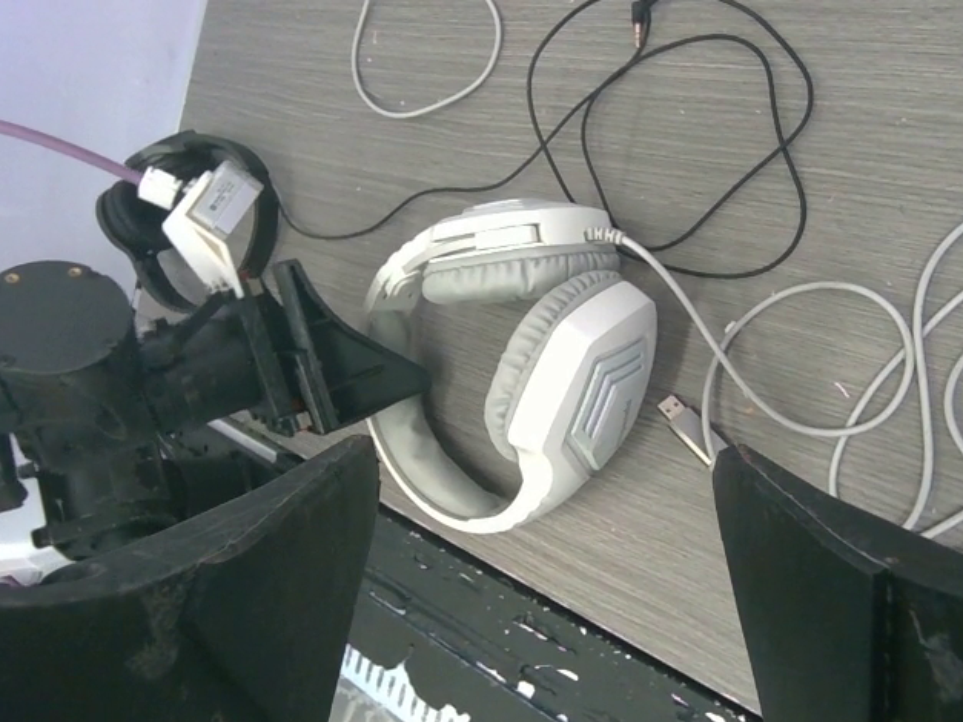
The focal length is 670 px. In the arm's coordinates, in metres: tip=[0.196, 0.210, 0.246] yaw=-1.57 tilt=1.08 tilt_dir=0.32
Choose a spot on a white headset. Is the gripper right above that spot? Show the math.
White headset: pixel (509, 252)
Spot straight below the gripper: (776, 454)
Error right in the picture: about -0.105 m
Error up in the picture: about 0.100 m
Picture right, in the arm's axes = (cos(yaw), sin(yaw)) = (cos(-1.57), sin(-1.57)) = (0.001, -1.000)
Picture up, in the arm's axes = (-sin(yaw), cos(yaw)) = (1.000, 0.001)
Move = error right * picture right + error up * picture up = -0.105 * (0.001, -1.000) + 0.100 * (1.000, 0.001) = (0.100, 0.105) m
Goal = tip + move = (0.196, 0.210) + (0.100, 0.105) = (0.296, 0.315) m
Length of the move = sqrt(0.100^2 + 0.105^2) = 0.145 m
Lined up (within 0.02 m)? 0.145 >= 0.02, so no
